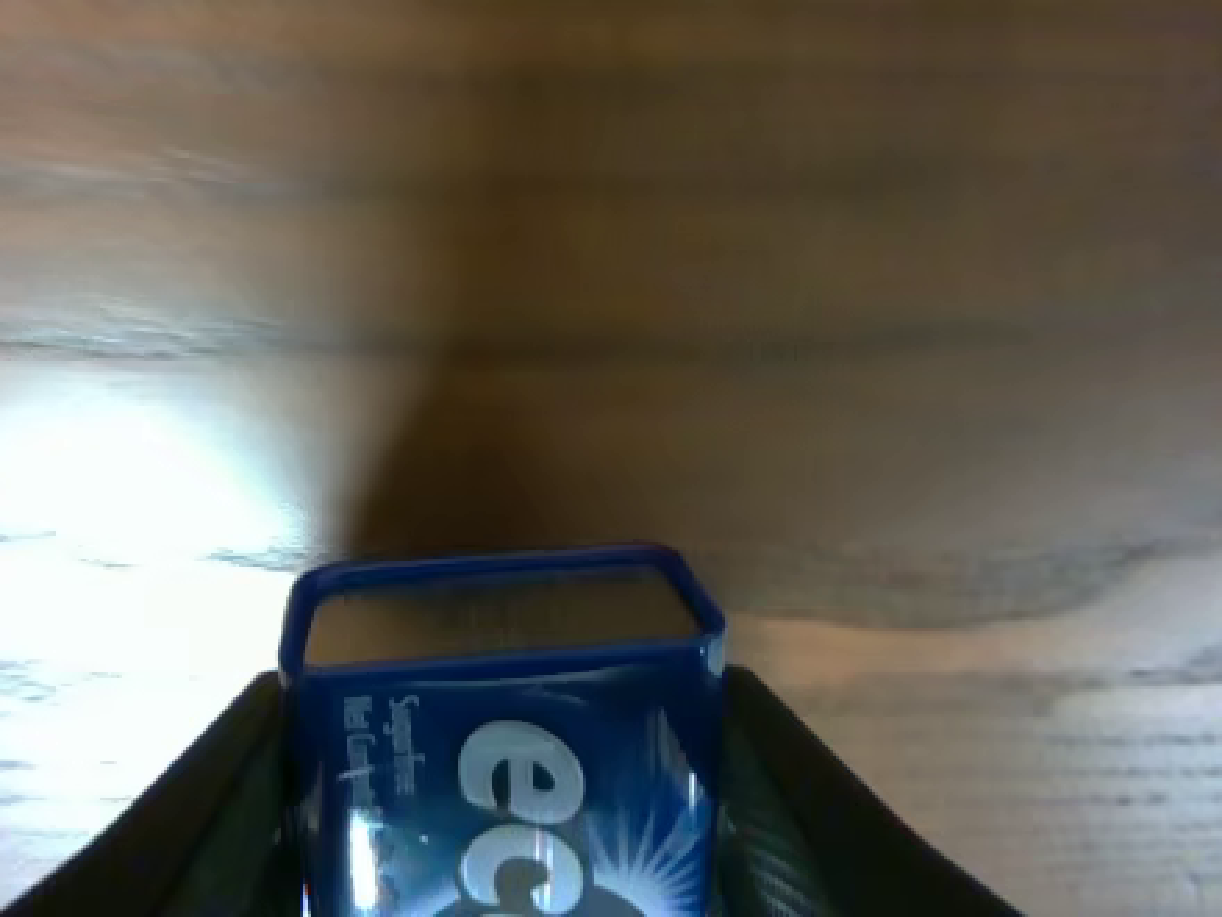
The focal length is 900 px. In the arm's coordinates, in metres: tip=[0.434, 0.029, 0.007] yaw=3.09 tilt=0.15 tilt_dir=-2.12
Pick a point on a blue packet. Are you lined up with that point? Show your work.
Blue packet: pixel (504, 679)
Where the gripper would land: (489, 744)
Gap right in the picture ≈ 0.001 m
Gap up in the picture ≈ 0.016 m
Picture right, in the arm's axes = (cos(yaw), sin(yaw)) = (cos(3.09), sin(3.09)) = (-0.999, 0.052)
Picture up, in the arm's axes = (-sin(yaw), cos(yaw)) = (-0.052, -0.999)
Move = gap right * picture right + gap up * picture up = 0.001 * (-0.999, 0.052) + 0.016 * (-0.052, -0.999) = (-0.002, -0.016) m
Goal = tip + move = (0.434, 0.029) + (-0.002, -0.016) = (0.432, 0.013) m
Length of the move = sqrt((-0.002)^2 + (-0.016)^2) = 0.016 m
Lined up (within 0.02 m)? 0.016 < 0.02, so yes
